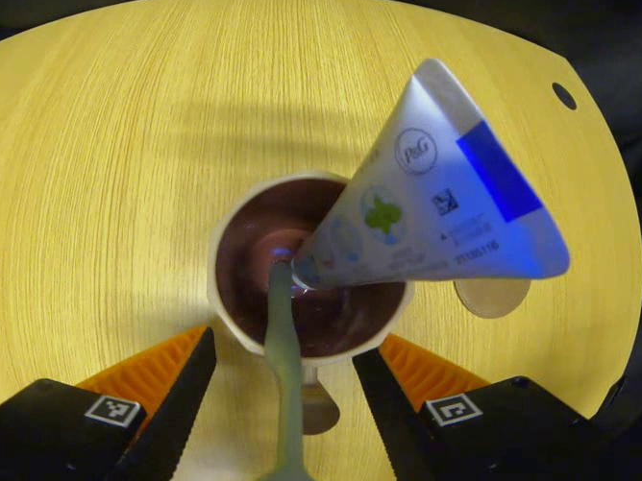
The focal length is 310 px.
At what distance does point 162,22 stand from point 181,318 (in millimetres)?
380

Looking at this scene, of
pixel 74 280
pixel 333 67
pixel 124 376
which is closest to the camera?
pixel 124 376

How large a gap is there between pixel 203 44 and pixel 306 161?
0.657 ft

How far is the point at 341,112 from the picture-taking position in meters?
0.26

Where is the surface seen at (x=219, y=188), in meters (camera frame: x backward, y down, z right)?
(-0.232, -0.046, -0.081)

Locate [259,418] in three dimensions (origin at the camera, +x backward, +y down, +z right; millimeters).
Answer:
(-209, 167, -44)

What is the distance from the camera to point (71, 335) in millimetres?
186

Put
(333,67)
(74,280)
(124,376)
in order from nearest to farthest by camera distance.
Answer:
(124,376)
(74,280)
(333,67)

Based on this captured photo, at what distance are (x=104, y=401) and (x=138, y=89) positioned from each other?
0.30 metres

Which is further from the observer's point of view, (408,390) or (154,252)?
(154,252)

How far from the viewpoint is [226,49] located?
0.26m

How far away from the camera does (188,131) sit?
234mm

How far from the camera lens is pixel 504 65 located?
0.33m

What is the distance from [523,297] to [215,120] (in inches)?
14.41

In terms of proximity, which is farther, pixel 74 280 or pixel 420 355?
pixel 74 280

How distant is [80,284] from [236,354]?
146 millimetres

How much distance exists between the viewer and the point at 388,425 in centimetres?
9.6

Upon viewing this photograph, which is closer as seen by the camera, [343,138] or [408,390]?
[408,390]

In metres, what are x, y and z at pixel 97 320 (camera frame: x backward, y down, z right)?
(-0.194, 0.080, -0.178)

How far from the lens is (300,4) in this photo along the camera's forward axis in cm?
27.6

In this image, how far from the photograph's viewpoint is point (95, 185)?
0.690 feet

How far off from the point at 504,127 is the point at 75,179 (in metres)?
0.47

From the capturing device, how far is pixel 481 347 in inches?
10.09
